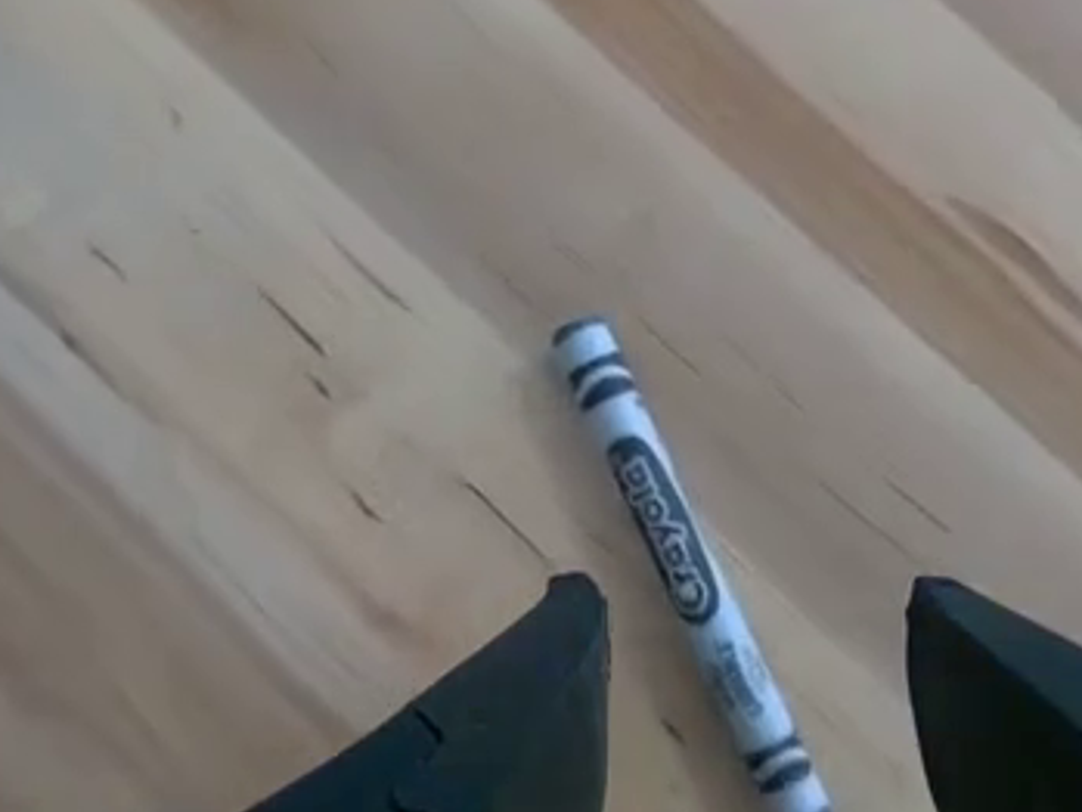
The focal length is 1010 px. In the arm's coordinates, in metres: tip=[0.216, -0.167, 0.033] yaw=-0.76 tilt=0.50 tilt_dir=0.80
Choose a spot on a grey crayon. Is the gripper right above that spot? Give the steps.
Grey crayon: at (692, 599)
Going straight down, the gripper lands at: (750, 611)
Gap right in the image: about -0.008 m
Gap up in the image: about 0.002 m
Image right, in the arm's axes = (cos(yaw), sin(yaw)) = (cos(-0.76), sin(-0.76)) = (0.725, -0.689)
Image up, in the arm's axes = (-sin(yaw), cos(yaw)) = (0.689, 0.725)
Move = gap right * image right + gap up * image up = -0.008 * (0.725, -0.689) + 0.002 * (0.689, 0.725) = (-0.004, 0.007) m
New position = tip + move = (0.216, -0.167) + (-0.004, 0.007) = (0.212, -0.160) m
Distance to move = sqrt((-0.004)^2 + 0.007^2) = 0.008 m
Lined up (within 0.02 m)? 0.008 < 0.02, so yes
